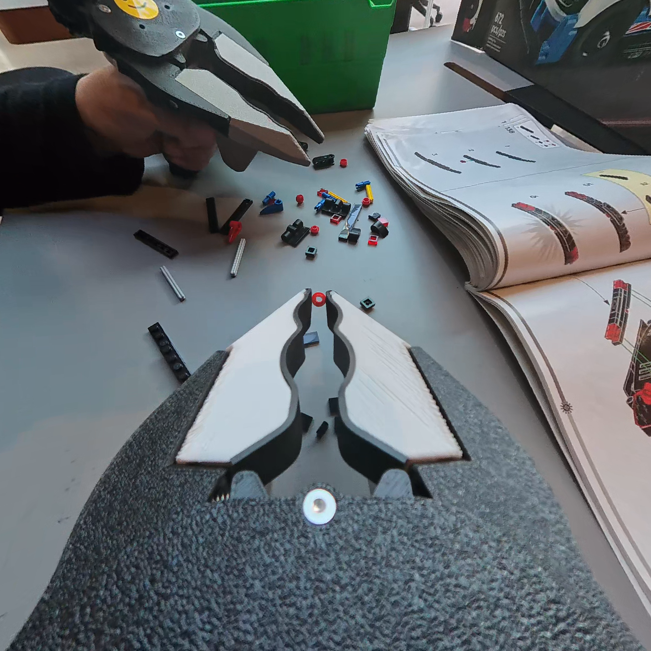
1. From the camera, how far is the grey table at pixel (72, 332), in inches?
7.9 in
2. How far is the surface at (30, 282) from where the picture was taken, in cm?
22.5 cm
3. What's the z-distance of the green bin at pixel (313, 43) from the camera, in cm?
29.7 cm
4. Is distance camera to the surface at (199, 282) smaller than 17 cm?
no
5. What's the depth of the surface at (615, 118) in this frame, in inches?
12.7 in
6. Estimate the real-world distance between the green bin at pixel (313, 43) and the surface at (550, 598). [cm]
42.4 cm
